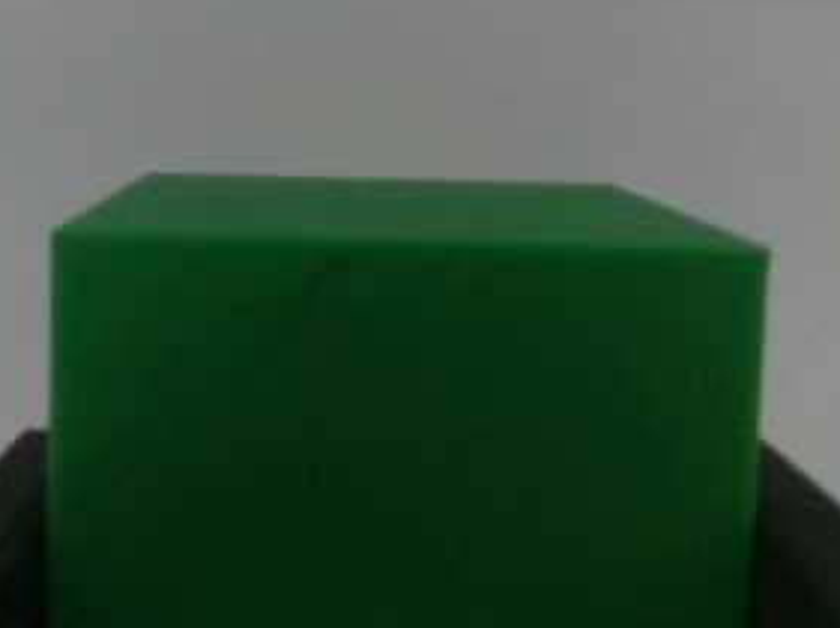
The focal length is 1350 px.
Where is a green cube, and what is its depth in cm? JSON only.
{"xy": [405, 384], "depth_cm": 10.5}
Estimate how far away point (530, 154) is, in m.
0.238
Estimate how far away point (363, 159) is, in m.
0.236
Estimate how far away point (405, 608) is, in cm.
10.6
